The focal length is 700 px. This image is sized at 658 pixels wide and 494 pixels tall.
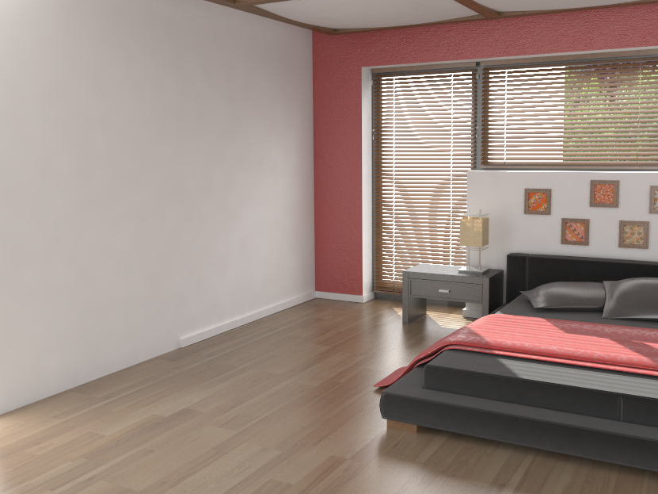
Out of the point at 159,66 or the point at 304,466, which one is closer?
the point at 304,466

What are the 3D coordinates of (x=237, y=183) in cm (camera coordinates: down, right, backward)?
(-50, -71, -548)

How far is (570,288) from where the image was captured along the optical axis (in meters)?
4.74

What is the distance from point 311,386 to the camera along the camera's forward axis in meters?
4.17

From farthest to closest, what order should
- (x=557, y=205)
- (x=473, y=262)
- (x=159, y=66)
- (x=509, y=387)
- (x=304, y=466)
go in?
(x=473, y=262) > (x=557, y=205) > (x=159, y=66) > (x=509, y=387) > (x=304, y=466)

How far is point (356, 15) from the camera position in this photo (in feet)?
16.1

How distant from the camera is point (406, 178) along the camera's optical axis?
624 cm

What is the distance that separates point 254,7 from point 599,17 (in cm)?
254

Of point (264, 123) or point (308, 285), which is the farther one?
point (308, 285)

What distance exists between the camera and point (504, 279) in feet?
18.5

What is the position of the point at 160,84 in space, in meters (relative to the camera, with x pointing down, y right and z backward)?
(-1.09, -1.13, -4.66)

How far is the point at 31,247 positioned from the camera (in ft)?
12.7

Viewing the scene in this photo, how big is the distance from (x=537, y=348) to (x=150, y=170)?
2670 millimetres

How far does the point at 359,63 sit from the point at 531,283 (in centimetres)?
240

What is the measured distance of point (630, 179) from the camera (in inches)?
200

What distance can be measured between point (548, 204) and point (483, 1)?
1.65 meters

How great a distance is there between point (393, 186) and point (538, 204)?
138 centimetres

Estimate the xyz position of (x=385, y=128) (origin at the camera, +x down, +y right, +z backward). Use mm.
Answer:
(-1058, 504, -6262)

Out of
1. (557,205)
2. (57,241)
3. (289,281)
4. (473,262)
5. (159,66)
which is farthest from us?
(289,281)

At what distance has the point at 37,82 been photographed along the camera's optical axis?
3.83 m

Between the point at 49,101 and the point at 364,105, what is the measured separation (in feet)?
9.88

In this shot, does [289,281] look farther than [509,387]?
Yes

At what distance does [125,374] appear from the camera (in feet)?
14.5
